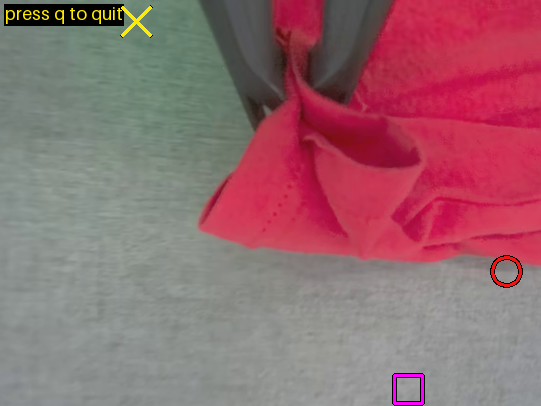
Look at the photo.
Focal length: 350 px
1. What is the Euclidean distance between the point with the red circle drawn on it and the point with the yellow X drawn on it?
15.8 cm
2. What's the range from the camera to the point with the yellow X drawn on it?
11.4 cm
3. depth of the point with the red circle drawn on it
12.9 cm
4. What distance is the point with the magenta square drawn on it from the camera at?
13.1 cm
